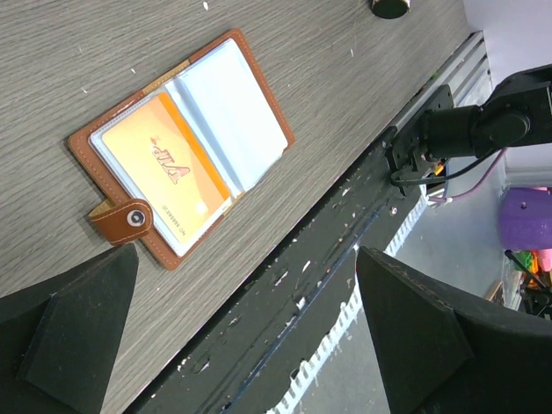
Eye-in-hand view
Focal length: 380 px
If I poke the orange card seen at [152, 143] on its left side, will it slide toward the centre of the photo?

yes

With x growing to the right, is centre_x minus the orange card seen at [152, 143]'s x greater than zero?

yes

